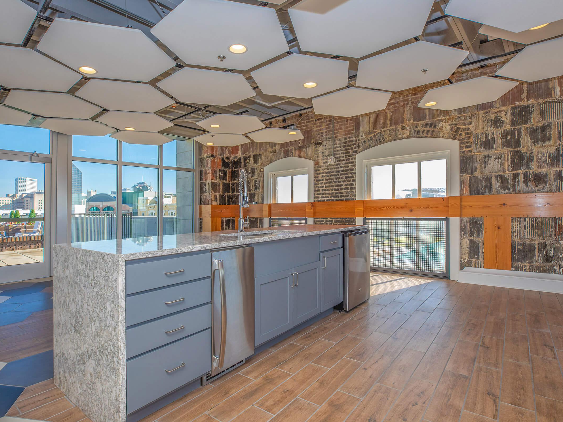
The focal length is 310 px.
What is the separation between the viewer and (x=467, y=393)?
1744 millimetres

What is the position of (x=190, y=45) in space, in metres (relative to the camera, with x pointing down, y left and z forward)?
(-1.51, 0.82, 2.82)

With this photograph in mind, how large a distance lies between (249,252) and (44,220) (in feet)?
17.4

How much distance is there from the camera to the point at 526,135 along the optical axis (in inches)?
161

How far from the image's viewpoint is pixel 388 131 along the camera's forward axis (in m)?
5.28

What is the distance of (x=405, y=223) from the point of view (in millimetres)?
5148

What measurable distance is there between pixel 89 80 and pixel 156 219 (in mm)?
3920

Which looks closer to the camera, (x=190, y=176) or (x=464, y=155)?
(x=464, y=155)

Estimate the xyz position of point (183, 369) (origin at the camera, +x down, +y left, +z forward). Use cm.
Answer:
(89, 55, 174)

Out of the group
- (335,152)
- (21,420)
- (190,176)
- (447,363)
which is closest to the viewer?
(21,420)

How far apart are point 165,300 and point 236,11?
209 cm

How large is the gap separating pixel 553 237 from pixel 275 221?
497 cm

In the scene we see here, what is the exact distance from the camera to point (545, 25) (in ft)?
8.95

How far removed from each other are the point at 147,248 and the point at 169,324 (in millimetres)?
428

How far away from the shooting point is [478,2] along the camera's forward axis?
85.4 inches

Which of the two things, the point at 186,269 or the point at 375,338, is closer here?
the point at 186,269

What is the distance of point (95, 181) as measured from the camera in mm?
6217

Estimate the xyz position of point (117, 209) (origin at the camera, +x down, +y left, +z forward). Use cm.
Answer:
(-4, 339, 649)

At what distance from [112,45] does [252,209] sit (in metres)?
5.02

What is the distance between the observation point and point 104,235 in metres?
6.40

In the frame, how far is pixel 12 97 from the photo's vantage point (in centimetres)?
391

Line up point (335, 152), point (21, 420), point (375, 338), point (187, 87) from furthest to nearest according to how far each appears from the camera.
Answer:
point (335, 152) > point (187, 87) > point (375, 338) > point (21, 420)

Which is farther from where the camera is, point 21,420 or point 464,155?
point 464,155
